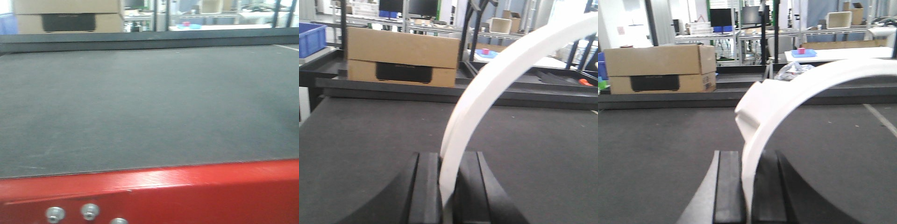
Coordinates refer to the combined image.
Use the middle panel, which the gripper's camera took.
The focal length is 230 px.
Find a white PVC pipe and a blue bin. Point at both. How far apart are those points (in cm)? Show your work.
White PVC pipe: at (485, 89), depth ≈ 8.5 cm
Blue bin: at (311, 40), depth ≈ 142.8 cm
Gap in the image plane ≈ 90.6 cm
Depth gap = 142.8 - 8.5 = 134.3 cm
Distance = sqrt(gap in the image plane^2 + depth gap^2) = sqrt(90.6^2 + 134.3^2) = 162.0 cm
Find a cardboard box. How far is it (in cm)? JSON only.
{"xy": [404, 56], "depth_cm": 93.8}
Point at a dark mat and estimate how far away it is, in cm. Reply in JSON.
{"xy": [370, 135], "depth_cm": 73.4}
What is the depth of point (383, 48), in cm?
91.5
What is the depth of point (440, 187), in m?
0.086
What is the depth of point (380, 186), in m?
0.547
